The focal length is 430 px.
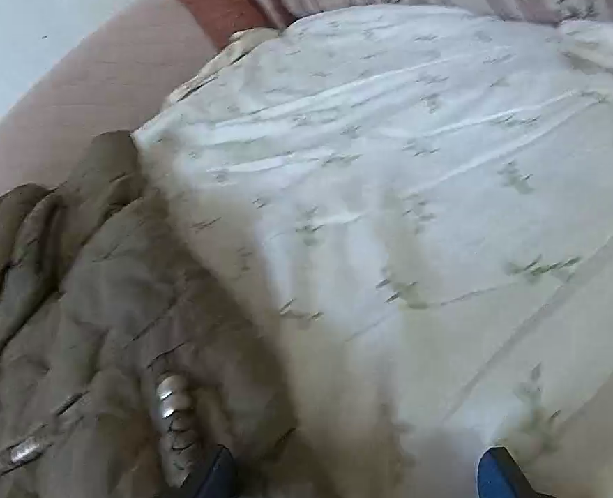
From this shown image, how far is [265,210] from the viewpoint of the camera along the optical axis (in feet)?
0.86

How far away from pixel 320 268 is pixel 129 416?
0.348 ft

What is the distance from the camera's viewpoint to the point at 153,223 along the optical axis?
270 millimetres

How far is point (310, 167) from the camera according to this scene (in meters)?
0.27

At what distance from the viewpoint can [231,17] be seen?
629 millimetres

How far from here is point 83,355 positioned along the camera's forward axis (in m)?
0.21

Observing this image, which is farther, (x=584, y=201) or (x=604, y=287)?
(x=584, y=201)

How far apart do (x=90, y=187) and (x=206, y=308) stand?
26.2 centimetres

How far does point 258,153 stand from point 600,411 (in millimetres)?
291

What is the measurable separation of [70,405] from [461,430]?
185mm

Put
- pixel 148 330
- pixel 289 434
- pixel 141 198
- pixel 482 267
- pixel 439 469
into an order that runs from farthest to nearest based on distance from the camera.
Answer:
pixel 141 198 → pixel 148 330 → pixel 482 267 → pixel 289 434 → pixel 439 469

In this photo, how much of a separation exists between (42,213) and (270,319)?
27.7cm

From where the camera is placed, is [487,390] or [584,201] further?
[584,201]

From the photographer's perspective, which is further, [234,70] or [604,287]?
[234,70]

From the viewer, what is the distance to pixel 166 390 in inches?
5.94

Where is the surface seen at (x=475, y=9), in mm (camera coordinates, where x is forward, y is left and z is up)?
(334, -144, 233)

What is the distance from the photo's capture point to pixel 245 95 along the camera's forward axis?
1.478ft

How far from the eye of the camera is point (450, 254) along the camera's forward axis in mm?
167

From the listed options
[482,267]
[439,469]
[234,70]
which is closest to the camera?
[439,469]

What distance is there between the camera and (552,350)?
0.385 feet

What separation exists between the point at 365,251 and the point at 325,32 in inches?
16.25

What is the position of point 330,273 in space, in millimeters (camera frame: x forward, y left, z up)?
(192, -11, -11)

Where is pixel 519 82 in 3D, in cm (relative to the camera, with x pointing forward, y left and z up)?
(23.5, -12.9, 11.3)
